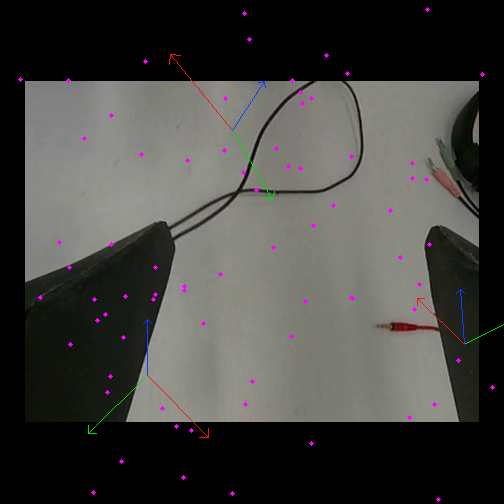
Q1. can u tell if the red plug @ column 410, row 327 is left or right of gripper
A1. right

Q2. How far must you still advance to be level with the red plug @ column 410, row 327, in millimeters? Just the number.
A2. 76

